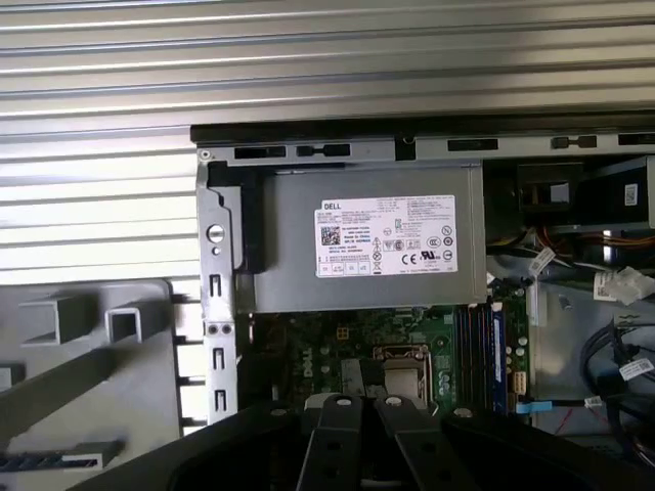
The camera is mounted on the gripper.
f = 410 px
Estimate the camera's range to the point at (347, 339). [cm] Just the number.
Answer:
36.7
The slim bluish strip at pixel (498, 343) is how far from the camera, in cm? Just the number.
Answer:
34.4
Quick one: depth of the dark memory stick at pixel (474, 343), in cm? Just the number.
Answer:
36.1
between the point at (140, 285) and the point at (597, 147) which is further from camera
Answer:
point at (140, 285)
